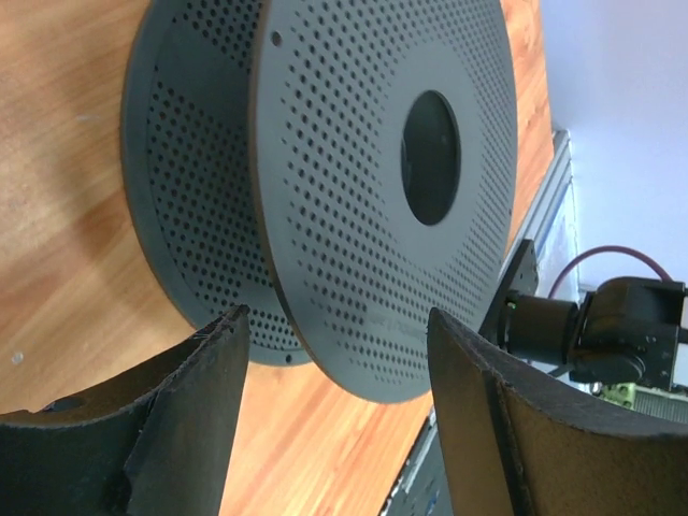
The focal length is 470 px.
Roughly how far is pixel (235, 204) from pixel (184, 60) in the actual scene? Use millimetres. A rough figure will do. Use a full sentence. The actual distance between pixel (235, 204) and pixel (184, 60) is close to 56 millimetres.
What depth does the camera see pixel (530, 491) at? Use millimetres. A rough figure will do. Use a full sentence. By my estimate, pixel (530, 491) is 67 millimetres from the camera.
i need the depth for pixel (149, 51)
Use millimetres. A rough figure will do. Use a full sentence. Pixel (149, 51) appears at a camera distance of 154 millimetres.
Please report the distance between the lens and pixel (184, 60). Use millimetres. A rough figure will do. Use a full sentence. The distance between the lens and pixel (184, 60) is 165 millimetres.
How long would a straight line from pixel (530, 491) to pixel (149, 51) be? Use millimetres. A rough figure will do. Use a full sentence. The actual distance between pixel (530, 491) and pixel (149, 51) is close to 163 millimetres.
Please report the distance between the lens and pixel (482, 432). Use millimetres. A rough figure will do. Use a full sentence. In camera coordinates, pixel (482, 432) has a depth of 89 millimetres.
